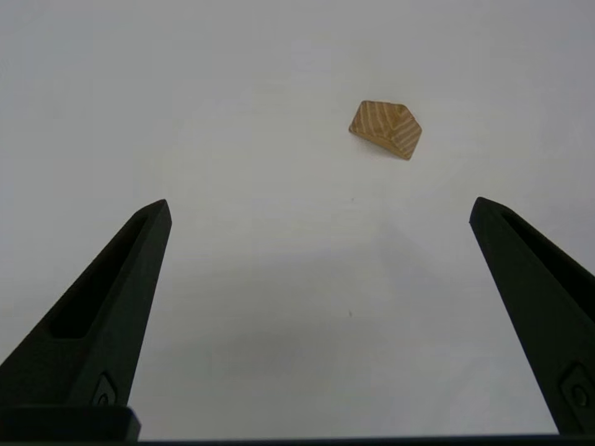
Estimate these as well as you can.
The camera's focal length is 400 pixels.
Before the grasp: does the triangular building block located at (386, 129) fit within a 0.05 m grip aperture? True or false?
true
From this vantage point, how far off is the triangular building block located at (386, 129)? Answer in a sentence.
In this image, the depth of the triangular building block located at (386, 129) is roughly 0.266 m.
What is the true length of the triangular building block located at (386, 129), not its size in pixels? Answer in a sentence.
The span of the triangular building block located at (386, 129) along its longest direction is 0.048 m.
